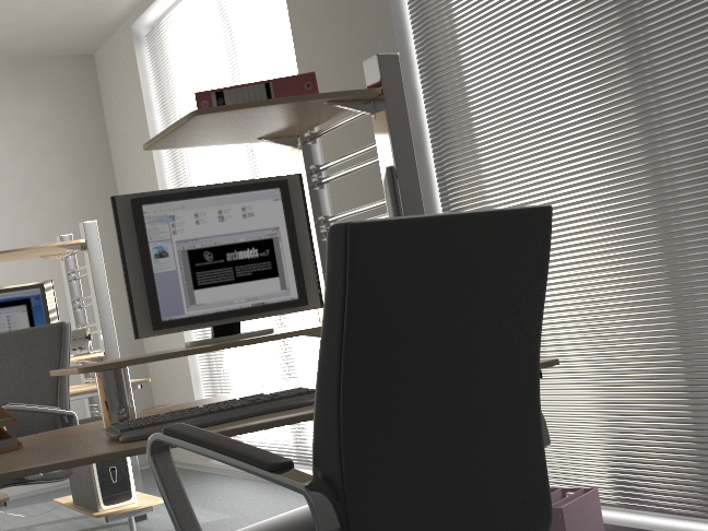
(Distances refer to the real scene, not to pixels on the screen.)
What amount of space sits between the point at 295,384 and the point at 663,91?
1.40 metres

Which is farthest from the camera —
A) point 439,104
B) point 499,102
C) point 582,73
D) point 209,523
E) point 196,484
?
point 196,484

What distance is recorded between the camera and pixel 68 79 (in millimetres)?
6907

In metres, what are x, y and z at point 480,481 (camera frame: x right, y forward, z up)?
(0.20, 1.54, -0.35)

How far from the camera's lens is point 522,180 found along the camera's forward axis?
3.51 meters

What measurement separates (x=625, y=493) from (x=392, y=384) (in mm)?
2144

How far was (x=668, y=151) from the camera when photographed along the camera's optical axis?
2963 mm

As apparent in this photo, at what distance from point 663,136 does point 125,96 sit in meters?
4.48

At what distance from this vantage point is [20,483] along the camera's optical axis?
3396 millimetres

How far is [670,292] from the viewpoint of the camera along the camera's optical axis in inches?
119

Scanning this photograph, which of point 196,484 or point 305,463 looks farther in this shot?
point 196,484

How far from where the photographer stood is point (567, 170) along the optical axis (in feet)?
10.9

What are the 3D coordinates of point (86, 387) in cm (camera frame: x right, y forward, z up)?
(-133, 478, -61)

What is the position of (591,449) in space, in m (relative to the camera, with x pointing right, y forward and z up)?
(0.83, 3.37, -0.64)

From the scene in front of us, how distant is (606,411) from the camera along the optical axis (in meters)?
3.29

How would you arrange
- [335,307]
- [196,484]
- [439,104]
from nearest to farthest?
[335,307] → [439,104] → [196,484]

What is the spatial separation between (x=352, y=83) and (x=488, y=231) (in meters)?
2.84

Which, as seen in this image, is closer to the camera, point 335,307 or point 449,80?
point 335,307

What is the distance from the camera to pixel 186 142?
2.76 meters

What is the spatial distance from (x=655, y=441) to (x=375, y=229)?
2.14 meters

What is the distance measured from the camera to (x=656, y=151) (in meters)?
2.99

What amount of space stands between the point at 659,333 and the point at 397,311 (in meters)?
1.92
